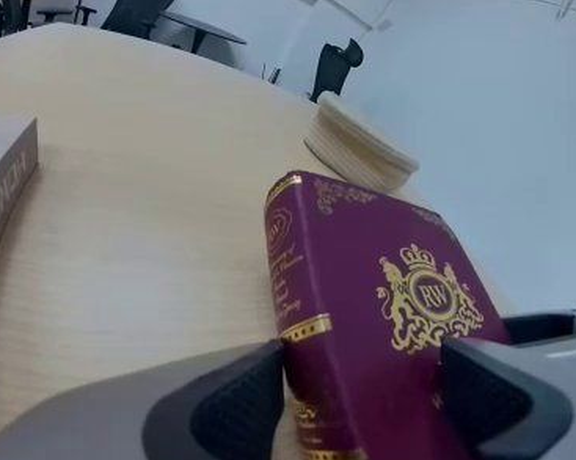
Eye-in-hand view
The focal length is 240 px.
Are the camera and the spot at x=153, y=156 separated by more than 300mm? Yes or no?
No.
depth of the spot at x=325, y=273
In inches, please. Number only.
3.5
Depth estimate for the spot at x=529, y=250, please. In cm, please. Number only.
74.6
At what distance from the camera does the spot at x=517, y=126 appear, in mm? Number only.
809
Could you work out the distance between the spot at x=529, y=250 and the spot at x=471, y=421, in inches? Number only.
50.6
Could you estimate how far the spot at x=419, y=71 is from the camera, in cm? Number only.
145.0
